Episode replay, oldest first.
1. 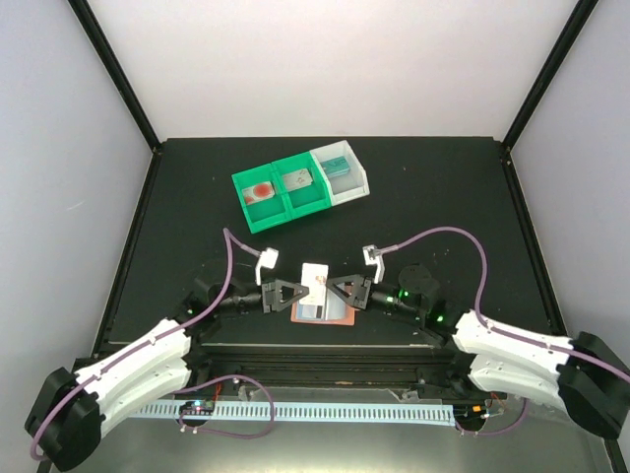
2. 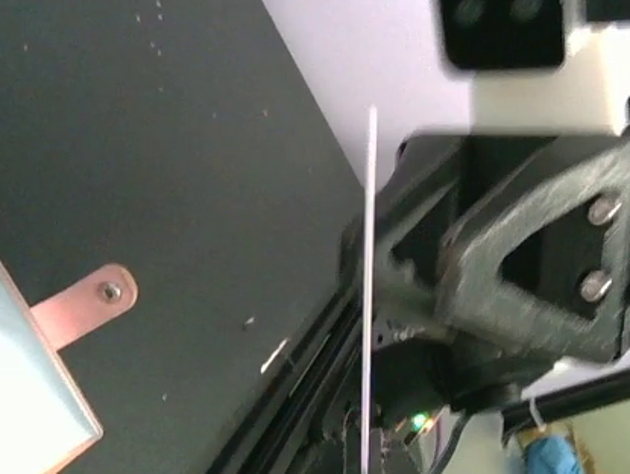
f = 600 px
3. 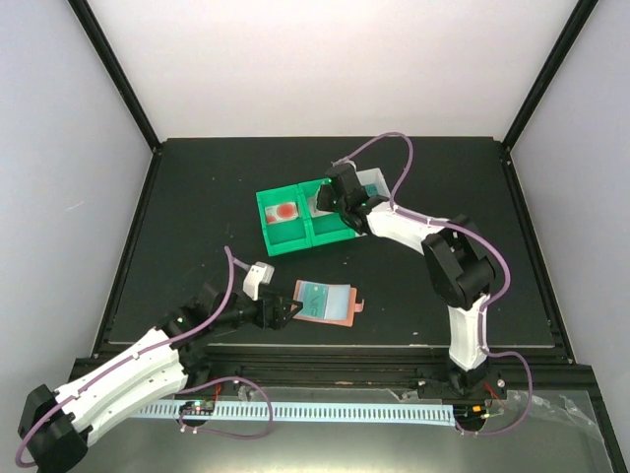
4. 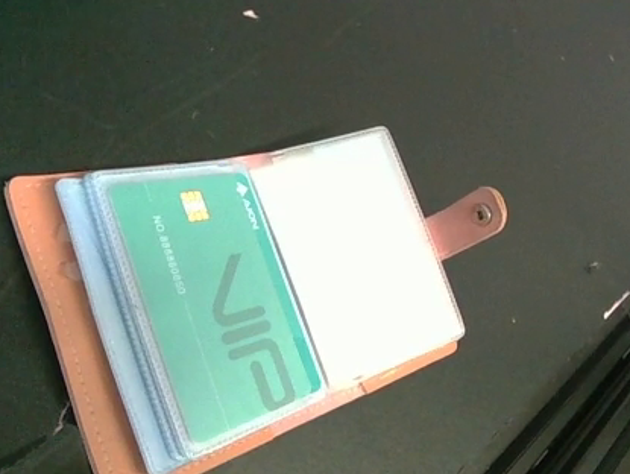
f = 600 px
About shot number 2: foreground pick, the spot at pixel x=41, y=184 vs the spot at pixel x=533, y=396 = spot at pixel x=41, y=184
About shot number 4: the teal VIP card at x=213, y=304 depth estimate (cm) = 19.9
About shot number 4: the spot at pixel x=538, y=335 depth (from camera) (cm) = 31.1
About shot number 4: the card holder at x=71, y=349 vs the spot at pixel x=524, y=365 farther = spot at pixel x=524, y=365
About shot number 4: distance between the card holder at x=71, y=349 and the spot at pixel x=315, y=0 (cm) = 21.0
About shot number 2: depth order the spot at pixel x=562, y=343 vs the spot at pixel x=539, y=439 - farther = spot at pixel x=539, y=439
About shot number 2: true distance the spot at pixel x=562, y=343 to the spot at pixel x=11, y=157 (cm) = 26.4
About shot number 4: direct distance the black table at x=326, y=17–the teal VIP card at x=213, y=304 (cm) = 17.4
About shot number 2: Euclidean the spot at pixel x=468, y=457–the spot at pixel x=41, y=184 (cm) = 52.1
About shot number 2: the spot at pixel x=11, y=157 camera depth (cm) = 29.6
